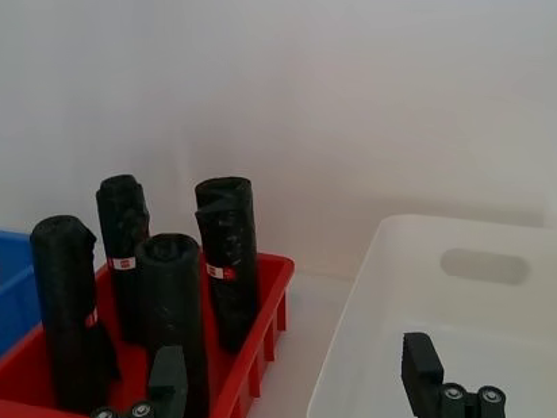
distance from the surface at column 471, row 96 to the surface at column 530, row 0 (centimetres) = 9.6
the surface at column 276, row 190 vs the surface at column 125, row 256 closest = surface at column 125, row 256
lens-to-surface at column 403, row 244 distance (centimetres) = 50.7
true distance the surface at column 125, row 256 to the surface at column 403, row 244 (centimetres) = 25.6
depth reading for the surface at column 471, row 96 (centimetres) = 50.0
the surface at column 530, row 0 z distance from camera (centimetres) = 45.3
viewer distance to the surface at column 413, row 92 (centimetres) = 51.5
